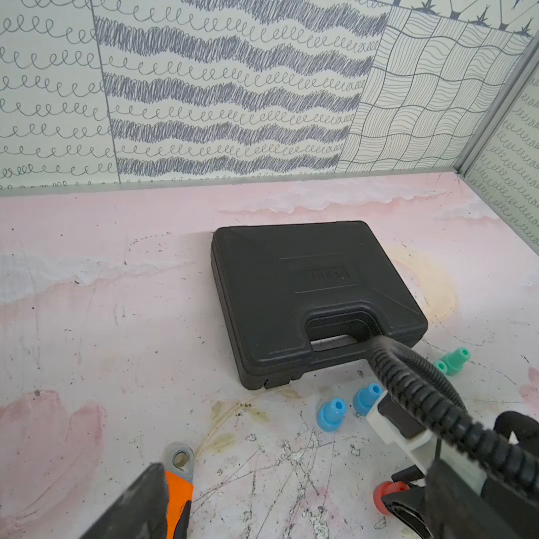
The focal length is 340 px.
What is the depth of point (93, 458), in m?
0.296
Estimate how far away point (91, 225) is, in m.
0.449
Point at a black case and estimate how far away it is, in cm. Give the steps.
Location: (308, 281)
Edges: (301, 224), (337, 364)
Size in pixels = √((337 - 301)² + (364 - 224)²) = 145 px
Real size ≈ 18.1 cm
Distance from the camera = focal length × real size / size in pixels = 340 × 18.1 / 145 = 42.4 cm
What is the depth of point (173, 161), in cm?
54.6
